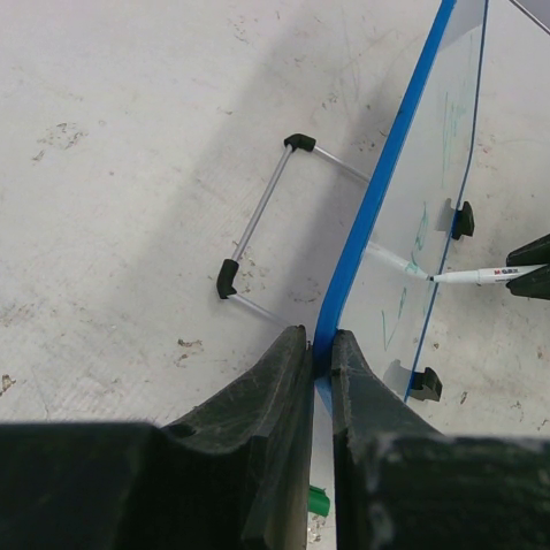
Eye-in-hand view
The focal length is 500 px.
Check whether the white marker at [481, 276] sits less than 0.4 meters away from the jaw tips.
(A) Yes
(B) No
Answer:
(A)
